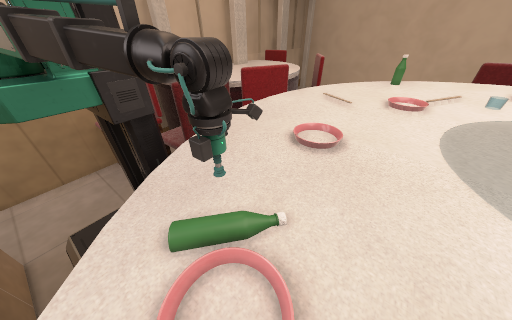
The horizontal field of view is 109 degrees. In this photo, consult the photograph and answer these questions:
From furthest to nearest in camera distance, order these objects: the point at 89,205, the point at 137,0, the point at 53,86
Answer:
the point at 137,0, the point at 89,205, the point at 53,86

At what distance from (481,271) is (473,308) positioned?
0.075 metres

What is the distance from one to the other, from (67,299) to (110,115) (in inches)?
21.67

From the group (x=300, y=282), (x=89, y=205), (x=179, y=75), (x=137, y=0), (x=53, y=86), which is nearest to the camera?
(x=179, y=75)

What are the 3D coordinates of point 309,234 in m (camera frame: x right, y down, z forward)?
(0.101, 0.141, 0.349)

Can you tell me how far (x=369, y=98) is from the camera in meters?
1.078

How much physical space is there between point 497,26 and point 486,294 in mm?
4760

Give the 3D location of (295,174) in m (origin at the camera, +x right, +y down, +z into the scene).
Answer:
(0.107, 0.039, 0.500)

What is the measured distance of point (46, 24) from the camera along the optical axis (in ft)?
1.032

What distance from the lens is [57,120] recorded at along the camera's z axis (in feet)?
5.185

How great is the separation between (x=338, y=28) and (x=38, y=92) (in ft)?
16.421

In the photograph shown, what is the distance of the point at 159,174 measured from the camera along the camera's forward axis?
0.506 m

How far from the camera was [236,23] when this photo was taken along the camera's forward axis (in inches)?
97.74

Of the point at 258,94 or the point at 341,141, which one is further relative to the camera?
the point at 258,94

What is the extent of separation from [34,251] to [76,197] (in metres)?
0.502

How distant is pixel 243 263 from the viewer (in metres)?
0.305

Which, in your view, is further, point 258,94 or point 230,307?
point 258,94

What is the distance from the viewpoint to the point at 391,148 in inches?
23.84

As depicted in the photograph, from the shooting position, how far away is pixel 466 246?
32.5cm

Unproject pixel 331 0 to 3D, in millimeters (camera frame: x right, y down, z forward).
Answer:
(1578, -3333, 3867)

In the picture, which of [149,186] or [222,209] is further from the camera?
[149,186]

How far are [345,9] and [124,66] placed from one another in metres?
5.009

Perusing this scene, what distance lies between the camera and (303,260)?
309mm
